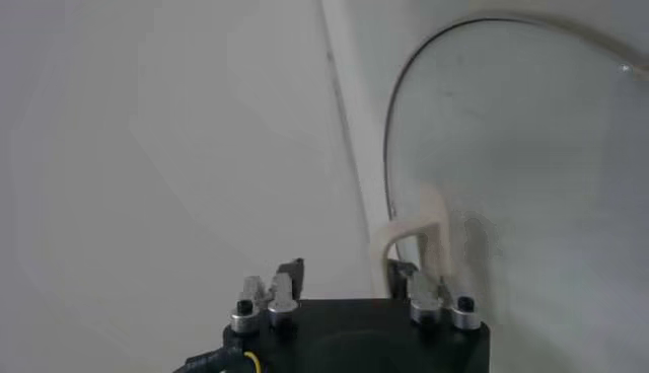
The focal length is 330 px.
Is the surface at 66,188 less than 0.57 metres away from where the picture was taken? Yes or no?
yes
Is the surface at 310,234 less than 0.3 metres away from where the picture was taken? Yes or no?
no
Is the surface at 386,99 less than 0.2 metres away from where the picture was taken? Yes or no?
no
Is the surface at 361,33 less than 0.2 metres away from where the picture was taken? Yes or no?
no
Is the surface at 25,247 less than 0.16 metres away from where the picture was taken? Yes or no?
no
